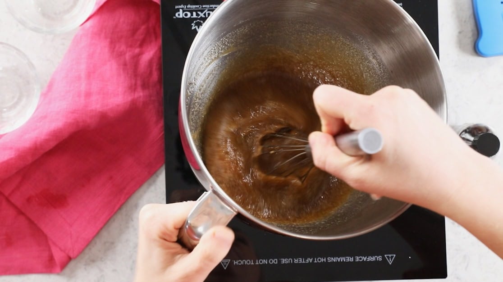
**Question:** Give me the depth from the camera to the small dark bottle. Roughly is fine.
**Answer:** 68 cm

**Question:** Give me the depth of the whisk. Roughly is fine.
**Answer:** 67 cm

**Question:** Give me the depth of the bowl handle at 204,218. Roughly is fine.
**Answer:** 54 cm

